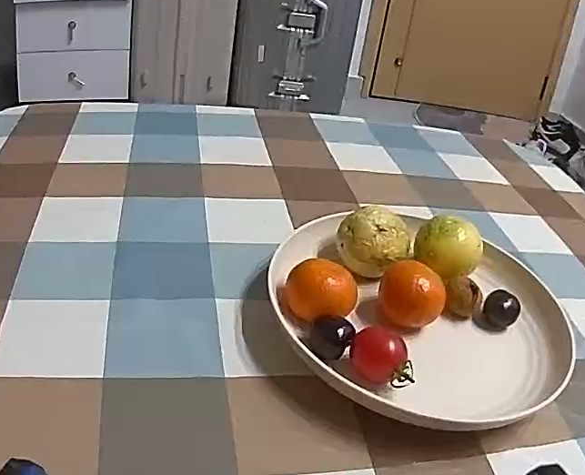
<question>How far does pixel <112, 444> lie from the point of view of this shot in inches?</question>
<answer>10.8</answer>
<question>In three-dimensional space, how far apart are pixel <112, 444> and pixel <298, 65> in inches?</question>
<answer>68.0</answer>
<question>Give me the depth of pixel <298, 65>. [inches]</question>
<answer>72.9</answer>
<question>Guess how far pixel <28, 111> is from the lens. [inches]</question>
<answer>25.4</answer>
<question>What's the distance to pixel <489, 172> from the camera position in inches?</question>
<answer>26.6</answer>
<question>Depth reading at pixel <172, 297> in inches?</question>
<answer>15.2</answer>
